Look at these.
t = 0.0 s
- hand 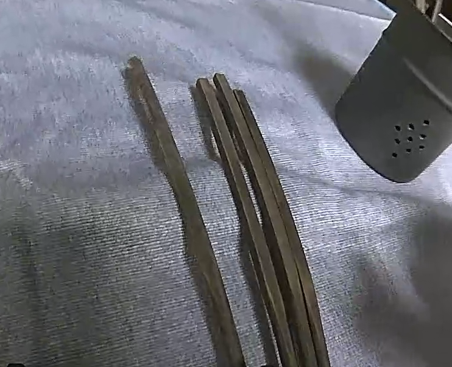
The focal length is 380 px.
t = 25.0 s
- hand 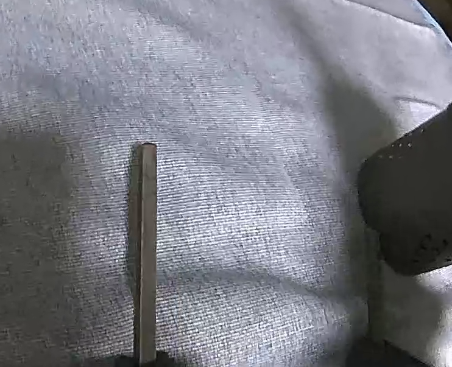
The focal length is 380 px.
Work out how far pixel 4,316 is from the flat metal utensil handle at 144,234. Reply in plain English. Just about 0.057 m.
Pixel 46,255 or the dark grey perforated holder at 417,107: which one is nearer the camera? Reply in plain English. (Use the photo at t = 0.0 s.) Pixel 46,255, it seems.
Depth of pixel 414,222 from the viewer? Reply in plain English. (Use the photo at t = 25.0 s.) It's roughly 0.167 m from the lens.
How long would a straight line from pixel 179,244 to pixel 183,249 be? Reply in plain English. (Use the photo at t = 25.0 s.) I'd say 0.002 m.
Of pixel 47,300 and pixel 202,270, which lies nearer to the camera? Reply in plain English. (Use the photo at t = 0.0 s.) Closer: pixel 47,300
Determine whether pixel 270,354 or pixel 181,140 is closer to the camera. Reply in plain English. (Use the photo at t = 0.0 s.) It looks like pixel 270,354 is nearer.
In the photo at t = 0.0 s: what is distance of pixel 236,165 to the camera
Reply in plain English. Around 0.174 m.
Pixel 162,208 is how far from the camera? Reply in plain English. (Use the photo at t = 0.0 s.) The camera is 0.154 m from pixel 162,208.
